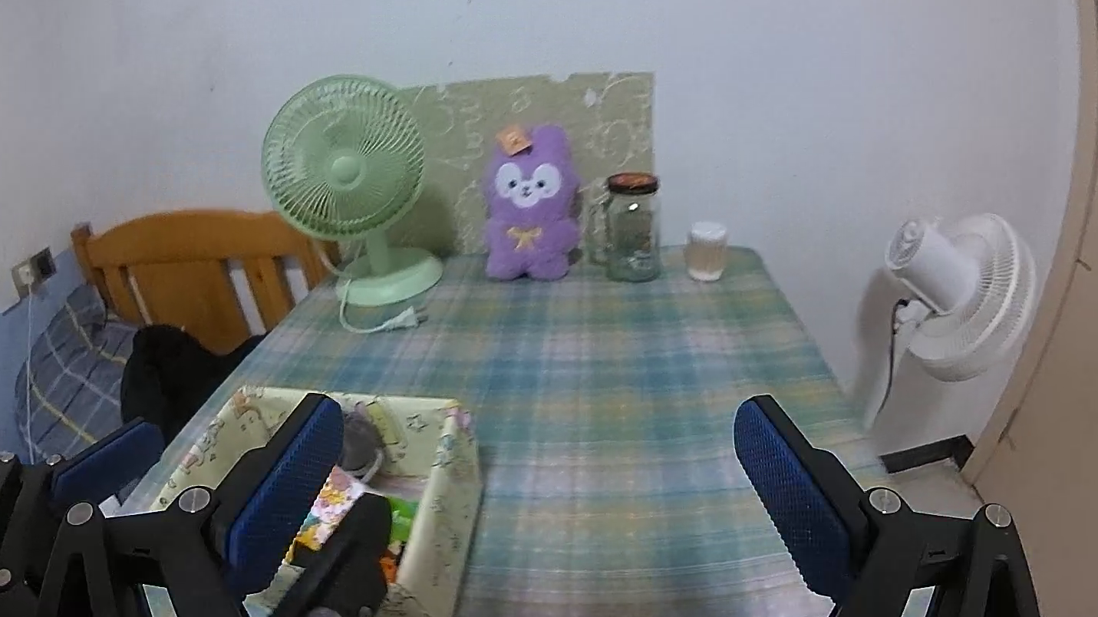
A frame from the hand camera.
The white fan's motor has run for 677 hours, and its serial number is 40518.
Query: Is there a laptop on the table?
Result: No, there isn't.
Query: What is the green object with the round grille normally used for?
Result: It is used to blow air and keep people cool.
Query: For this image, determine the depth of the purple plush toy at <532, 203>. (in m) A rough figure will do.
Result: 0.65 m
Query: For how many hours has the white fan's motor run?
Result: 677 hours.
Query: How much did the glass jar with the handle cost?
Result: The photo can't show that.
